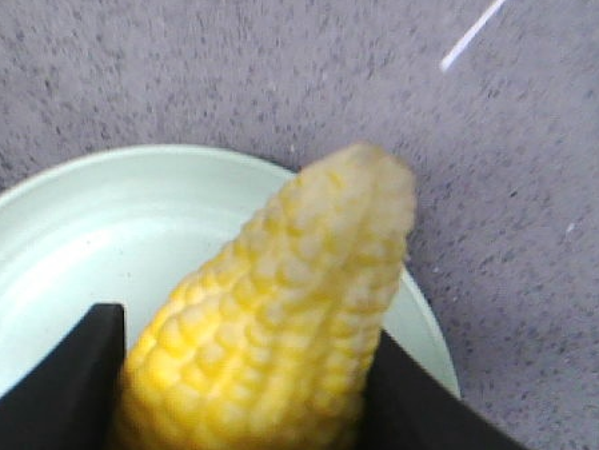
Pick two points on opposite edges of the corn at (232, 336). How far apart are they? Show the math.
Actual size ≈ 3.4 cm
Edge pixels: (154, 315), (366, 372)
Size in the image = √((366 - 154)² + (372 - 315)²) = 220 px
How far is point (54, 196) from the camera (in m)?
0.232
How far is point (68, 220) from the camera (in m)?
0.236
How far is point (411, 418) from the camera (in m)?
0.081
